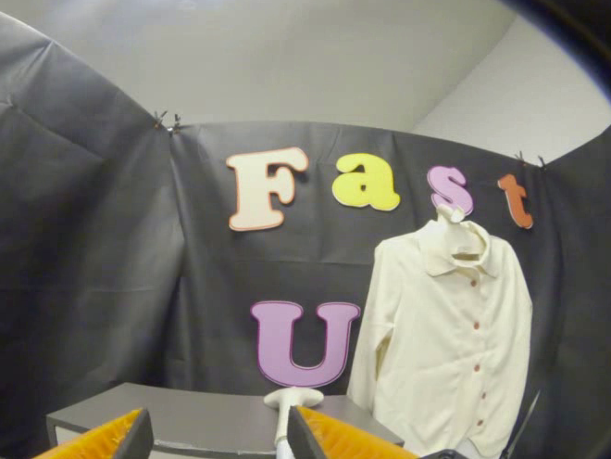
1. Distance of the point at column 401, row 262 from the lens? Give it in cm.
59.1 centimetres
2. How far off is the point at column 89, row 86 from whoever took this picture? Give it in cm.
57.5 centimetres
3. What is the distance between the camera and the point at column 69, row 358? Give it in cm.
40.4 centimetres
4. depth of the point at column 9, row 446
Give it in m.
0.185 metres
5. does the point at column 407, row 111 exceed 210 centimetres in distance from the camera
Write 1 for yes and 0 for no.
1
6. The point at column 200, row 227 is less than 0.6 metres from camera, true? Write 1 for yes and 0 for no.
0
